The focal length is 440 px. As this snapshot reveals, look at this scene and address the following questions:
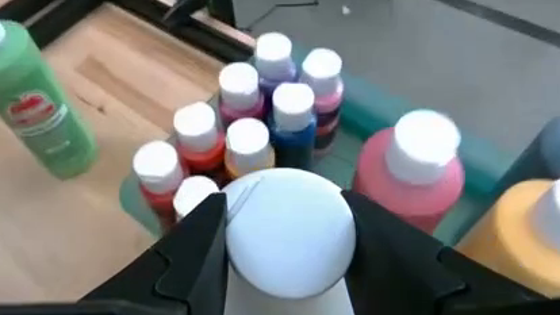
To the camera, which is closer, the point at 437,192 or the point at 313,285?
the point at 313,285

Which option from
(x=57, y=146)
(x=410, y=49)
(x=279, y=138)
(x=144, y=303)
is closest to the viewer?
(x=144, y=303)

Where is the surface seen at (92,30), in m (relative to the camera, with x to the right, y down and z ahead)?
(-0.207, -0.140, 0.462)

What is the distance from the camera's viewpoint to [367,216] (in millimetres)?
90

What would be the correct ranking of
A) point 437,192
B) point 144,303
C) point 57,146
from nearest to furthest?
point 144,303
point 437,192
point 57,146

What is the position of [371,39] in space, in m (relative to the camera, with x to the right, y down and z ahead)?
(0.330, -0.430, 1.602)

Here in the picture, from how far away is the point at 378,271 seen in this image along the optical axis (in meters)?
0.081

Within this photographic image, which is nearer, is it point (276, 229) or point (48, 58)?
point (276, 229)

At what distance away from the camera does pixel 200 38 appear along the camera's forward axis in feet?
1.436

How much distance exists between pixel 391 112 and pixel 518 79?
137.4 cm

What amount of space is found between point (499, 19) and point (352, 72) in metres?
0.618

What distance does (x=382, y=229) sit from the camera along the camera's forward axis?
8.4cm

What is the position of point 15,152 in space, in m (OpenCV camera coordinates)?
(-0.242, -0.005, 0.382)

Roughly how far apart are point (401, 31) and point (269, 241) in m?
1.664

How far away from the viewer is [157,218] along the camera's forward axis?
0.911 ft

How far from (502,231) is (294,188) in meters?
0.142

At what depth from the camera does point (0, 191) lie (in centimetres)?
36.1

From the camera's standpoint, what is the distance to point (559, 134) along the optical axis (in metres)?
0.222

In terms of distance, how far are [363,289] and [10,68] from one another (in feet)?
0.873

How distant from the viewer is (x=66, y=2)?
46.2 centimetres

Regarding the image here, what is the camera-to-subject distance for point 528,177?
9.08 inches

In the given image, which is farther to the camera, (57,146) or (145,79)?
(145,79)
